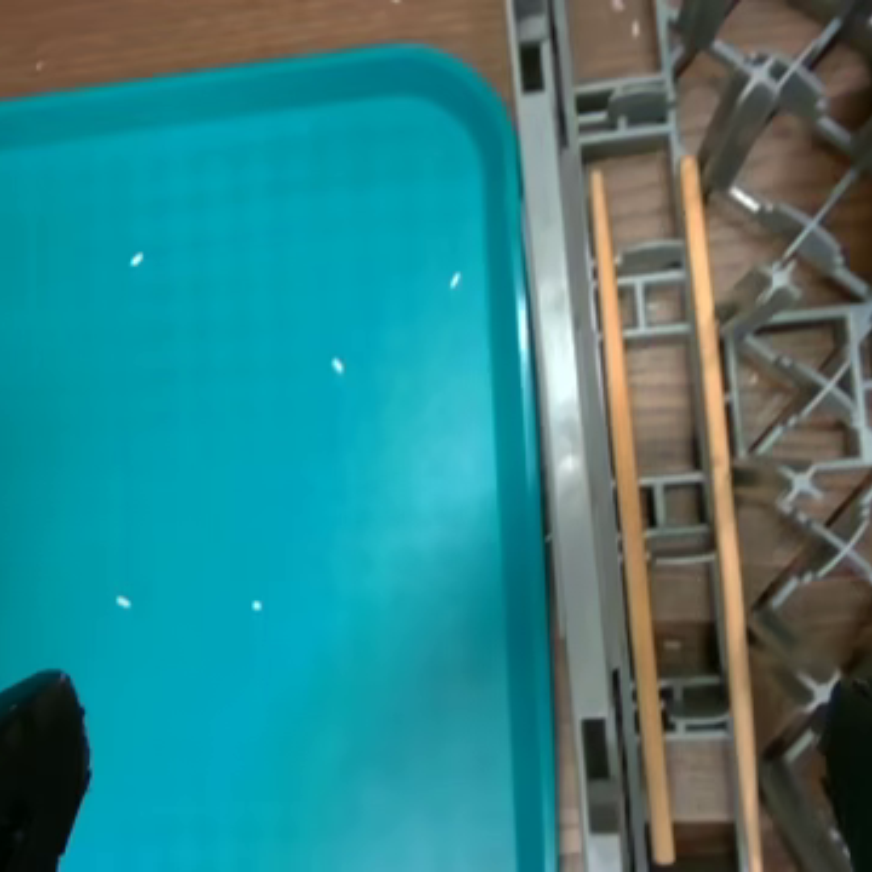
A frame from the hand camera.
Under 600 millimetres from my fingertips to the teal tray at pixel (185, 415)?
yes
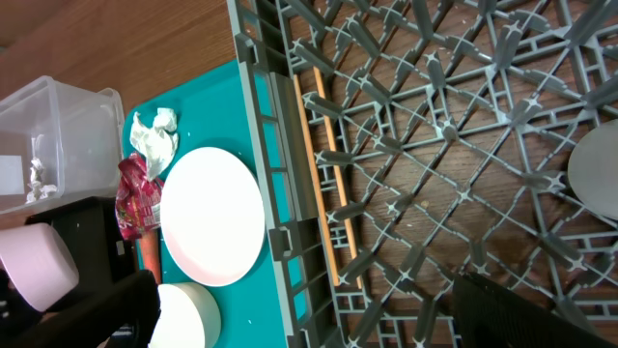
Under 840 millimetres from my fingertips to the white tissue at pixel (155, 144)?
yes
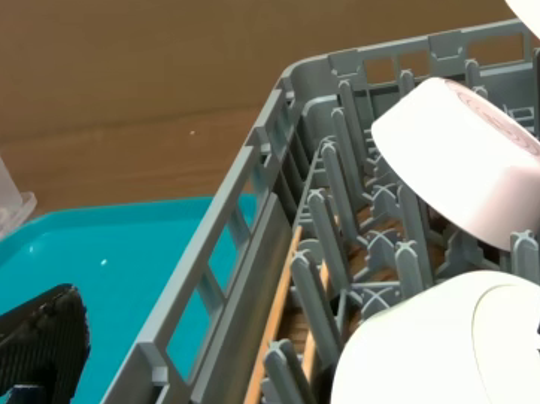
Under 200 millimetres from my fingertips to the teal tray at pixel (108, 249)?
no
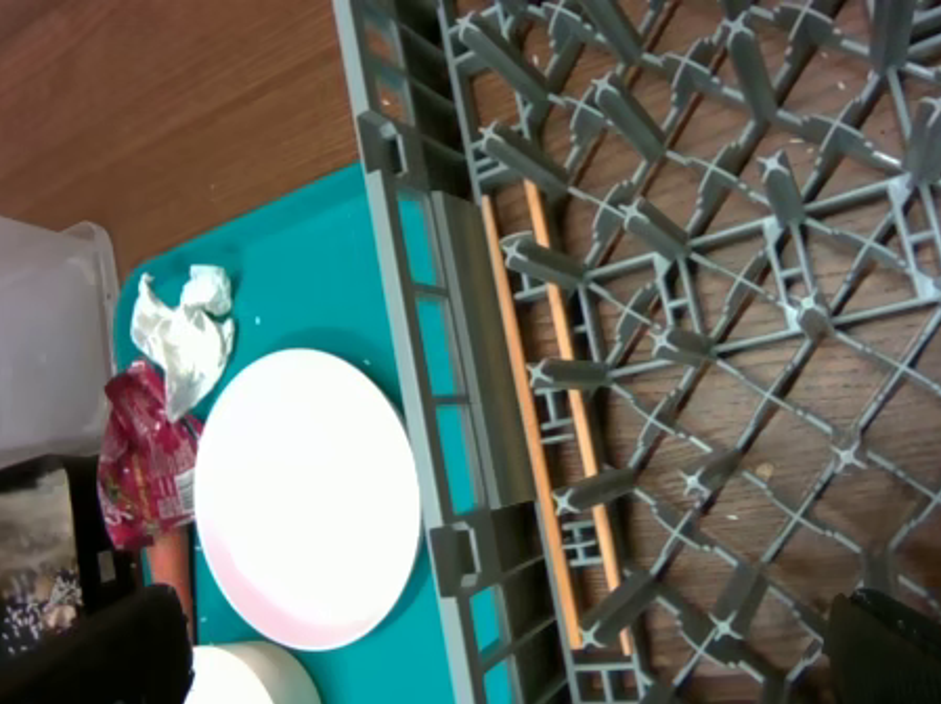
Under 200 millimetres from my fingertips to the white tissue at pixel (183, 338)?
no
